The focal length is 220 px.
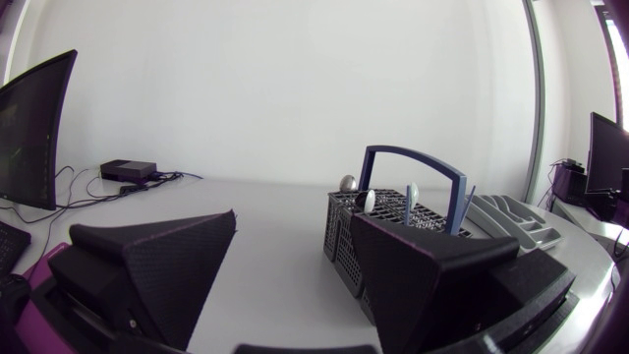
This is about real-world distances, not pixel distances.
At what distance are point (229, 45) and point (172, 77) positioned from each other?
0.847ft

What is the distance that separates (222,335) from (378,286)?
0.24 metres

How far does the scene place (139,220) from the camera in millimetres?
412

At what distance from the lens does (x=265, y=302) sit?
0.26 m

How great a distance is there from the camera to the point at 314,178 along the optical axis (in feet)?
2.70

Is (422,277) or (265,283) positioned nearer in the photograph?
(422,277)

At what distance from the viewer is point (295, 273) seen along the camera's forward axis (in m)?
0.34

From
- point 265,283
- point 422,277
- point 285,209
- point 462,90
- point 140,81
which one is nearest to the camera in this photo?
point 422,277

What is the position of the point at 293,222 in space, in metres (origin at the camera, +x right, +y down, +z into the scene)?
(-0.029, 0.150, 0.522)

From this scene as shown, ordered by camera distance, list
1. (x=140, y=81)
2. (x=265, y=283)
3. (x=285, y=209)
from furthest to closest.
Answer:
(x=140, y=81) > (x=285, y=209) > (x=265, y=283)

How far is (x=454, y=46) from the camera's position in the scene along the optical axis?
0.73m

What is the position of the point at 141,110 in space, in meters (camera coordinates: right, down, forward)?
(-0.684, -0.207, 0.729)

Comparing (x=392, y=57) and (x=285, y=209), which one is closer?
(x=285, y=209)

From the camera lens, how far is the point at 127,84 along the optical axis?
2.291 ft

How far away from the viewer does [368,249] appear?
3.04 inches

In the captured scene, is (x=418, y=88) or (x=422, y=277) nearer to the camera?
(x=422, y=277)

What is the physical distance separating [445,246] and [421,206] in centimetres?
34.4

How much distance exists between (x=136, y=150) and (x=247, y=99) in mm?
553

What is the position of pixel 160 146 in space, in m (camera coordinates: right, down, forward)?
(-0.584, -0.058, 0.765)

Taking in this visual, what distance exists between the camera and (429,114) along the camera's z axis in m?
0.79

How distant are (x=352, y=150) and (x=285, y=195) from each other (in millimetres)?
298

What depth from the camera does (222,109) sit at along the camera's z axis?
753 mm

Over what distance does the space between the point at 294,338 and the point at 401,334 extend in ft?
0.76
